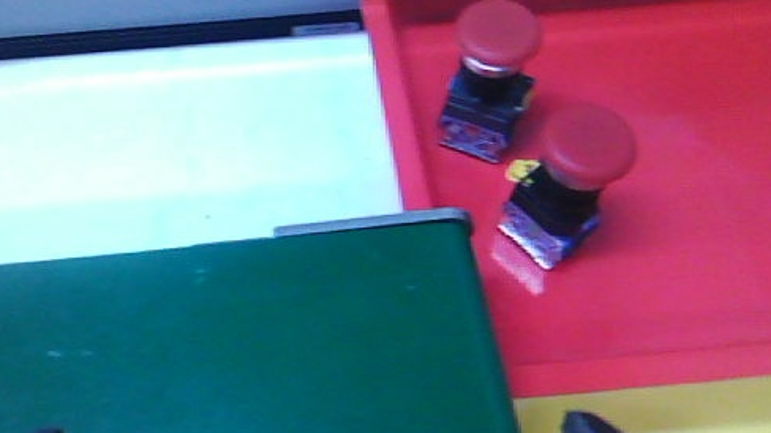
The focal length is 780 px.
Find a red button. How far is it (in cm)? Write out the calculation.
Position in the image: (588, 139)
Opposite edges: (544, 146), (635, 146)
Size in pixels = 635 - 544 = 91 px
Actual size ≈ 3.5 cm
Depth = focal length * actual size / size in pixels = 780 * 3.5 / 91 = 30.0 cm
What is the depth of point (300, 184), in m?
0.401
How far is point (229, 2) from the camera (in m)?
0.433
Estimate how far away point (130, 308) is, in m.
0.290
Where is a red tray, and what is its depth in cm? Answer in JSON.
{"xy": [689, 33], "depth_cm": 44.0}
